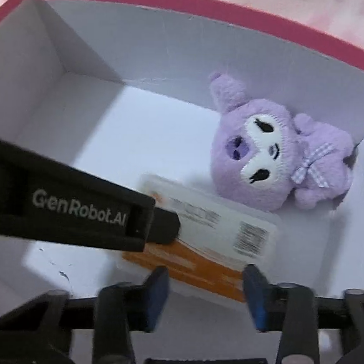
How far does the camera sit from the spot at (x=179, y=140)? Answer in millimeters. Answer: Its depth is about 244 millimeters.
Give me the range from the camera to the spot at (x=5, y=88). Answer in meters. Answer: Close to 0.223 meters.
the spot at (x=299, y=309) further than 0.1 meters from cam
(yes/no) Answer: No
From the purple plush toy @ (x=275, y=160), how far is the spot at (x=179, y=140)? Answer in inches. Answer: My estimate is 3.2 inches.
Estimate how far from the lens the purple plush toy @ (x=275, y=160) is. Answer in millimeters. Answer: The camera is 192 millimeters from the purple plush toy @ (x=275, y=160).
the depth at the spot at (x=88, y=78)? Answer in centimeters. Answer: Estimated at 28.0 centimeters.
